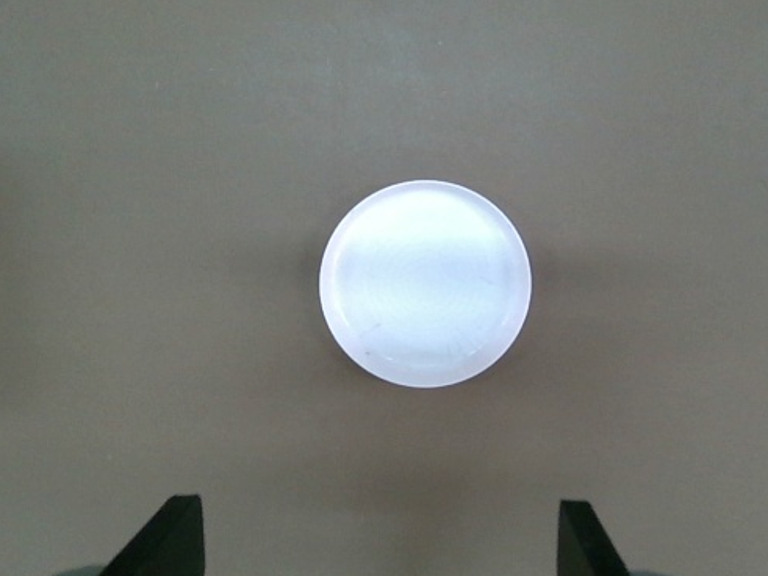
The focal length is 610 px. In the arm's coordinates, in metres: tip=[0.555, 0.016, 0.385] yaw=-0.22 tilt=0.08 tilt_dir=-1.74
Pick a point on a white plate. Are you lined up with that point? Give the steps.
White plate: at (424, 284)
Spot straight below the gripper: (408, 279)
Gap right in the picture ~ 0.014 m
Gap up in the picture ~ -0.005 m
Picture right, in the arm's axes = (cos(yaw), sin(yaw)) = (cos(-0.22), sin(-0.22)) = (0.976, -0.218)
Picture up, in the arm's axes = (-sin(yaw), cos(yaw)) = (0.218, 0.976)
Move = gap right * picture right + gap up * picture up = 0.014 * (0.976, -0.218) + (-0.005) * (0.218, 0.976) = (0.013, -0.008) m
Goal = tip + move = (0.555, 0.016) + (0.013, -0.008) = (0.568, 0.008) m
Length of the move = sqrt(0.013**2 + (-0.008)**2) = 0.015 m
Lined up (within 0.02 m)? 0.015 < 0.02, so yes
